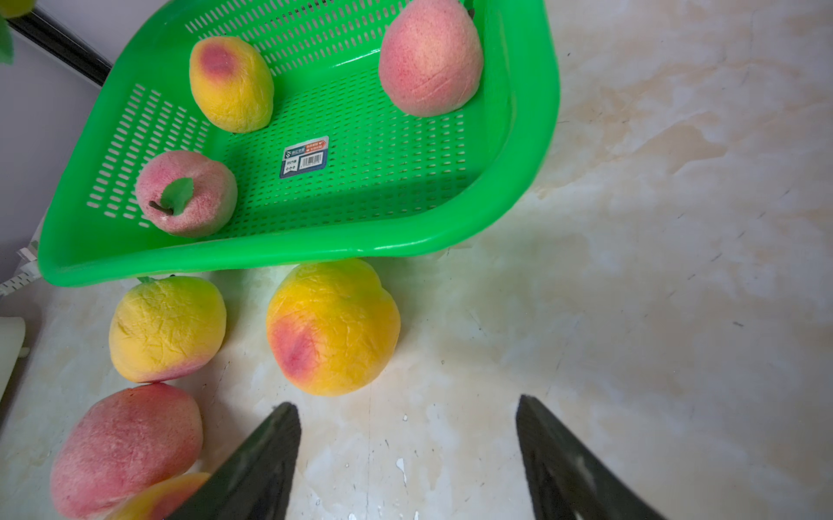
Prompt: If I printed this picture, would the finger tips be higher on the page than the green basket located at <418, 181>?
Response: no

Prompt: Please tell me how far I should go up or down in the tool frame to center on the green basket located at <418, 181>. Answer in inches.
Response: up by 1.2 in

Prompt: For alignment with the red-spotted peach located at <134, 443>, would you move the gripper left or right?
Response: left

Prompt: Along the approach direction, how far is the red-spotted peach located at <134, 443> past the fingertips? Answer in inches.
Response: approximately 2.0 in

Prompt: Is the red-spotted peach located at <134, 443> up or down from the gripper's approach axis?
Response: down

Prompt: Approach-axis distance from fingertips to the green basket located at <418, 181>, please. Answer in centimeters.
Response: approximately 17.5 cm

